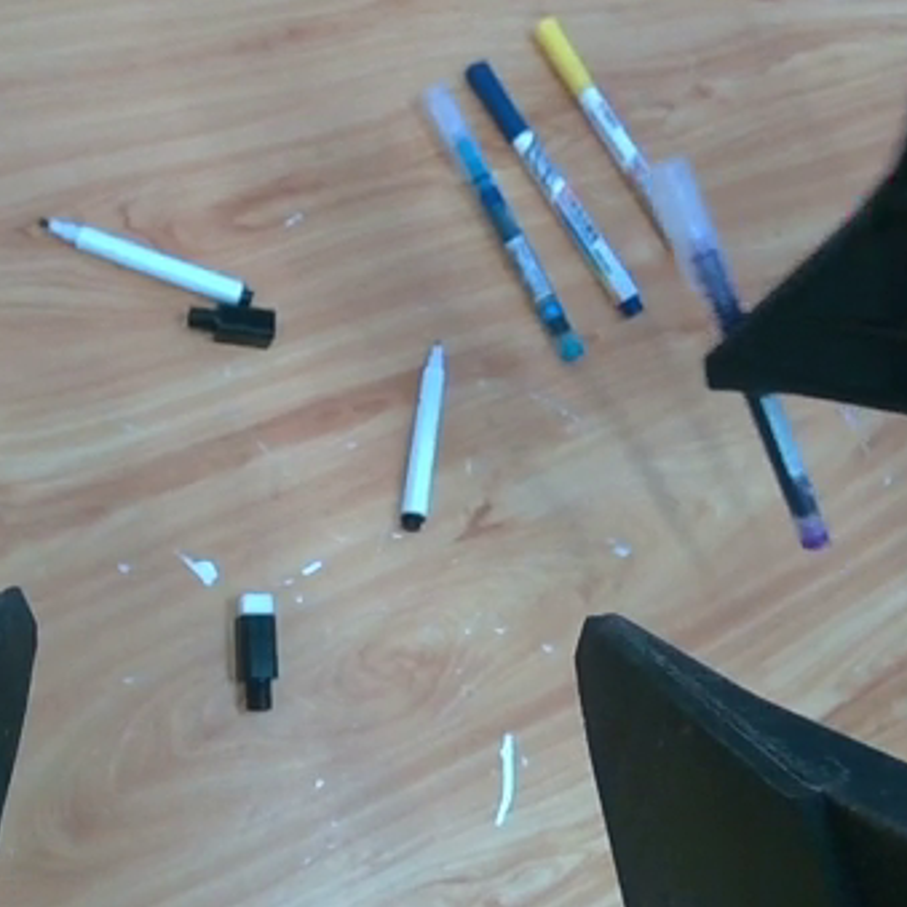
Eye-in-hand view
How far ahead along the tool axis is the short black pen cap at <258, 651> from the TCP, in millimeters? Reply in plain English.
Measured along the approach axis, the fingertips are short of the short black pen cap at <258, 651> by 111 mm.
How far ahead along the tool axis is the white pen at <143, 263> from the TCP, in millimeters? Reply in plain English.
Measured along the approach axis, the fingertips are short of the white pen at <143, 263> by 246 mm.
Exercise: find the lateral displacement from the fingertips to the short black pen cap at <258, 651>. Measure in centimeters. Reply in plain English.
The arm's lateral step to align the jaws with the short black pen cap at <258, 651> is 1.8 cm to the left.
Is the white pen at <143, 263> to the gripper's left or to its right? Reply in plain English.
In this image, the white pen at <143, 263> sits on the gripper's left.
